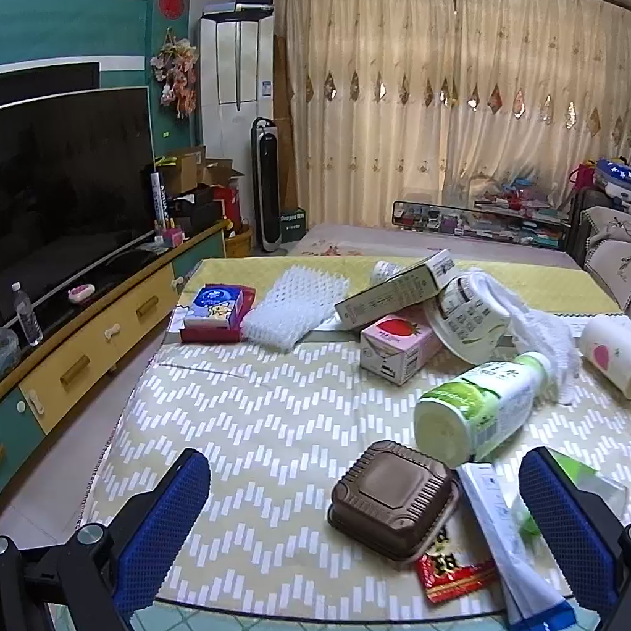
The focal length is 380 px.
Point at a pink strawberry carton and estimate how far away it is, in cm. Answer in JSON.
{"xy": [399, 341], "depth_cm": 34.3}
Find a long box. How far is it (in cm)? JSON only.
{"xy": [394, 286], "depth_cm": 37.0}
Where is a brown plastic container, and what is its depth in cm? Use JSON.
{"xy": [394, 502], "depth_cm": 21.3}
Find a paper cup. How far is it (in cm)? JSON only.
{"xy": [618, 353], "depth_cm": 33.0}
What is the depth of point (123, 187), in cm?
156.4
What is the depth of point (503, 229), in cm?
244.1
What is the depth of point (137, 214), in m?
1.71
